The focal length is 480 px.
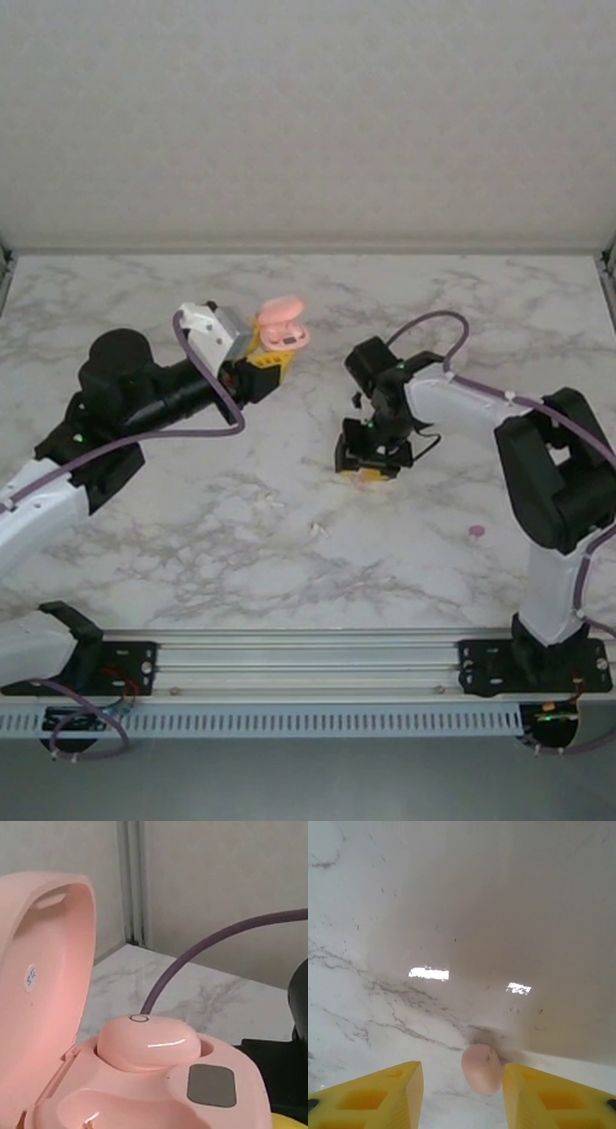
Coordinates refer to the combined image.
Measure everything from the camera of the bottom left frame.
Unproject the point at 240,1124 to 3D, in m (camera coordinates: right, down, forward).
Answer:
(0.014, 0.024, 0.075)

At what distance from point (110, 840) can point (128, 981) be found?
251 mm

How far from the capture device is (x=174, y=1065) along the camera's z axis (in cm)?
9.5

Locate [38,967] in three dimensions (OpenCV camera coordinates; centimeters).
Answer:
(-2.3, -0.2, 9.6)

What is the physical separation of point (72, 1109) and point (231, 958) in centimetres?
80.9

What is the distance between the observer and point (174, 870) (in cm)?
86.1

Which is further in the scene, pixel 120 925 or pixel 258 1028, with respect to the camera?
pixel 120 925

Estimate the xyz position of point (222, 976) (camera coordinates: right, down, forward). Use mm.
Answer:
(110, 4, 786)

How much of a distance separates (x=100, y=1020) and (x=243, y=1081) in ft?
1.993

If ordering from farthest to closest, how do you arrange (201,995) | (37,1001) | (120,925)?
(120,925) > (201,995) > (37,1001)

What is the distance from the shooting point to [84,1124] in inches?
3.05

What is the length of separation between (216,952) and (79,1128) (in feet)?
2.696

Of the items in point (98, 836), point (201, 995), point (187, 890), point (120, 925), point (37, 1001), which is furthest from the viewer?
point (120, 925)

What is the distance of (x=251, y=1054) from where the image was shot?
26.2 centimetres

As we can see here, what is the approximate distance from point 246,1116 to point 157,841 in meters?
0.816

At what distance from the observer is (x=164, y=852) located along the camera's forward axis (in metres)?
0.856

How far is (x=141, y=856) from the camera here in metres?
0.876

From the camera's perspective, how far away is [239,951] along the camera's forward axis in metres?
0.855

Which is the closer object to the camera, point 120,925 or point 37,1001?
point 37,1001

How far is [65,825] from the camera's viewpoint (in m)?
0.734

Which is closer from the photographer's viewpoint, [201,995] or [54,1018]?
[54,1018]

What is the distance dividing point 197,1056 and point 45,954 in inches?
1.48

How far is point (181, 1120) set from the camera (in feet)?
0.257
